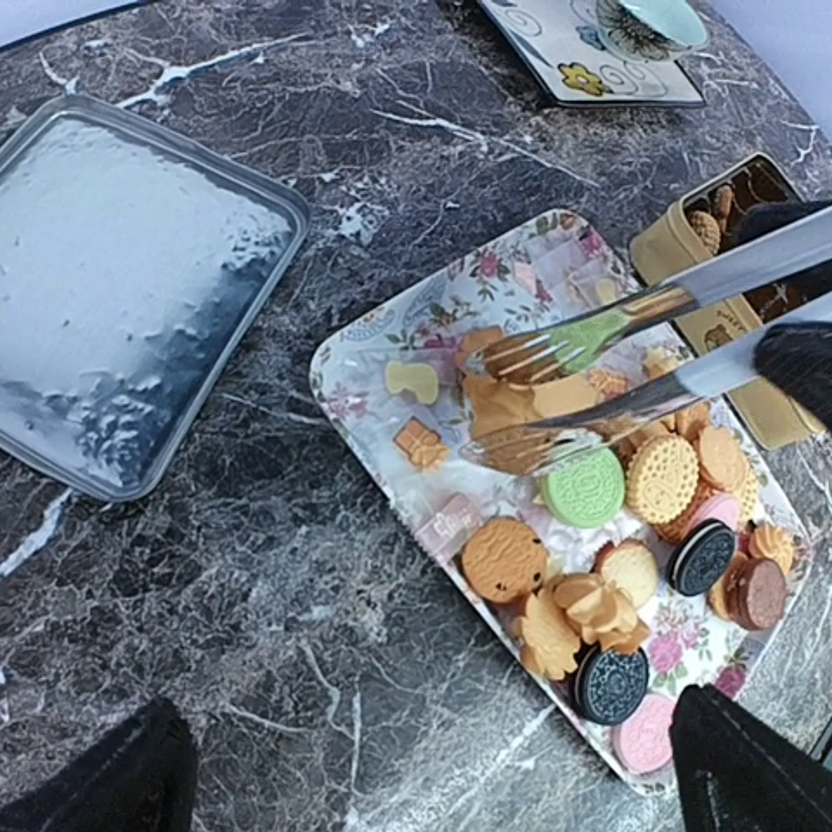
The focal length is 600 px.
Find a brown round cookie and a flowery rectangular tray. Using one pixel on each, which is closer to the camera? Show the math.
Brown round cookie: at (503, 562), depth ≈ 26.6 cm
Flowery rectangular tray: at (550, 269), depth ≈ 34.3 cm
Depths: 26.6 < 34.3
Closer to the camera: brown round cookie
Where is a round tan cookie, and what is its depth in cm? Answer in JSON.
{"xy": [663, 477], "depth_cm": 28.7}
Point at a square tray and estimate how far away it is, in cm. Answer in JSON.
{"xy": [73, 304], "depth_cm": 25.0}
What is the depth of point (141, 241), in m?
0.271
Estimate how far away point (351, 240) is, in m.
0.313
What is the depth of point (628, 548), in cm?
29.8
